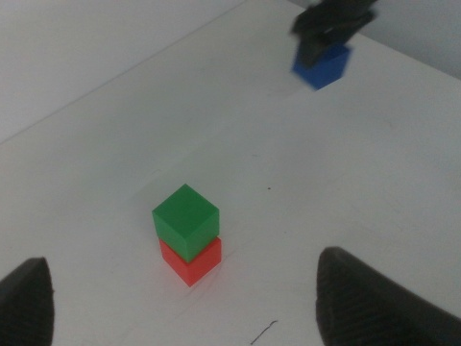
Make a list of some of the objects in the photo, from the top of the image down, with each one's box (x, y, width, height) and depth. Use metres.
green cube: [153, 185, 66, 77]; 0.446 m
red cube: [159, 237, 62, 49]; 0.495 m

